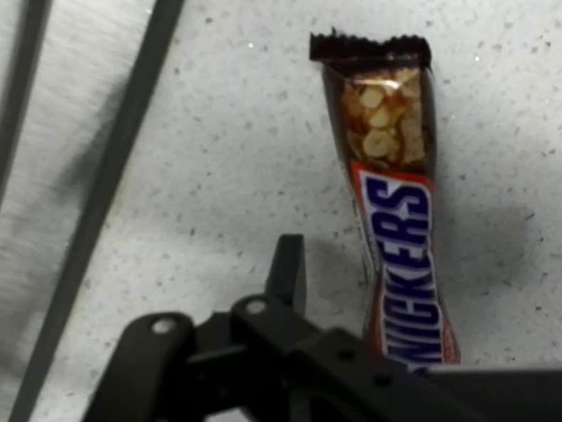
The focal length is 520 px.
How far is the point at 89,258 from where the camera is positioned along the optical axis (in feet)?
0.624

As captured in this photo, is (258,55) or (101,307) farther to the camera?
(101,307)

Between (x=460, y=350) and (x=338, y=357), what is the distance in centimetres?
13.2

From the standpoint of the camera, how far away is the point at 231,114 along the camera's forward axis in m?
0.171

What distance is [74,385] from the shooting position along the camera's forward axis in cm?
21.0

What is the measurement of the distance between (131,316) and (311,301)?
0.065m

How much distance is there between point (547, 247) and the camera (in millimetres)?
187

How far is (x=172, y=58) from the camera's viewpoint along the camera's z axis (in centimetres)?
16.5

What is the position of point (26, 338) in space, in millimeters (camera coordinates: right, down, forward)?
(-90, 46, 202)

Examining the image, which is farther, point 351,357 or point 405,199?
point 405,199

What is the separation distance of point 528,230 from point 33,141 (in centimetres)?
17.1

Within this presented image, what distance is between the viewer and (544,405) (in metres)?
0.085

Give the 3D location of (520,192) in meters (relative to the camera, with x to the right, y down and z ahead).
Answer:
(0.086, -0.007, 0.179)

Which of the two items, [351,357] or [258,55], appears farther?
[258,55]

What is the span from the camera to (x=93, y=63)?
0.165 metres

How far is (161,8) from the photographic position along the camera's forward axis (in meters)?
0.159

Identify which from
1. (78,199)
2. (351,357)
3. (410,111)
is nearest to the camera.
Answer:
(351,357)

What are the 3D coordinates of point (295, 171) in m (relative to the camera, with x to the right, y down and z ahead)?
(0.005, -0.013, 0.178)

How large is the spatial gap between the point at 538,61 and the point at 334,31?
68mm

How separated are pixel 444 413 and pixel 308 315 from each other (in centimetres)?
12.5

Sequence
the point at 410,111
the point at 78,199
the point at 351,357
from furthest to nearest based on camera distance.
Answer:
the point at 78,199 > the point at 410,111 > the point at 351,357

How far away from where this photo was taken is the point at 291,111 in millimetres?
170
